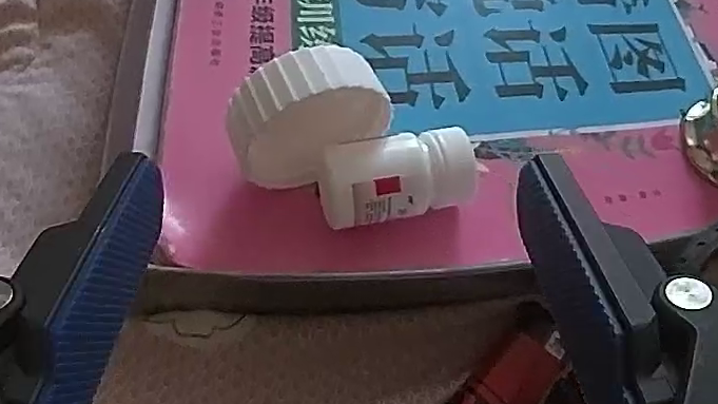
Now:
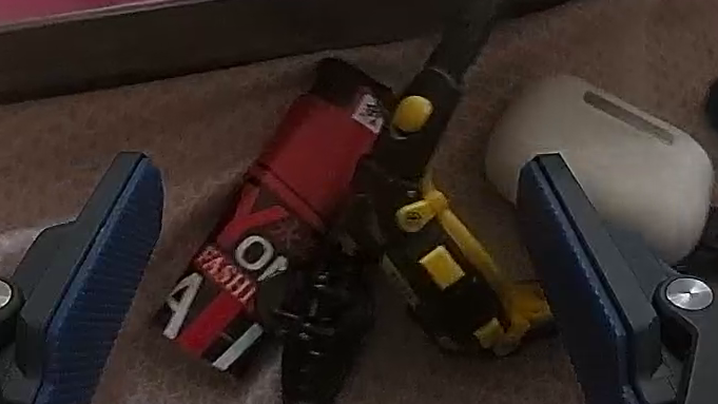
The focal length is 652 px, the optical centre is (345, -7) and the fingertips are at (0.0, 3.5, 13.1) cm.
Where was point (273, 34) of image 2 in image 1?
[489, 284]
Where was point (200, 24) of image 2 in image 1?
[448, 283]
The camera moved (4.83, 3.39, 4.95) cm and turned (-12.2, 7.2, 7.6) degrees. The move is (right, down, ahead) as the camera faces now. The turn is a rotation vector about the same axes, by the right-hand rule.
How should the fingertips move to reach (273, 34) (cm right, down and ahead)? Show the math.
In image 1: (489, 284)
Lens distortion: too large to triangulate
Depth ≈ 14.6 cm
Right of the camera = (x - centre x) × depth / focal length = (273 - 345) × 14.6 / 652 = -1.6 cm
Down from the camera = (y - centre y) × depth / focal length = (34 - (-7)) × 14.6 / 652 = 0.9 cm
From the fingertips = (right, down, depth) - fingertips = (-1.6, 0.9, 14.6) - (0.0, 3.5, 13.1) = (-1.6, -2.6, 1.5) cm
Between the fingers? no
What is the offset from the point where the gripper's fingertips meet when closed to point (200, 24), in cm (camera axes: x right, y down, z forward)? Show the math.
In image 1: (448, 283)
Lens distortion: too large to triangulate
Depth ≈ 13.5 cm
Right of the camera = (x - centre x) × depth / focal length = (200 - 345) × 13.5 / 652 = -3.0 cm
Down from the camera = (y - centre y) × depth / focal length = (24 - (-7)) × 13.5 / 652 = 0.6 cm
From the fingertips = (right, down, depth) - fingertips = (-3.0, 0.6, 13.5) - (0.0, 3.5, 13.1) = (-3.0, -2.9, 0.4) cm
Between the fingers? no
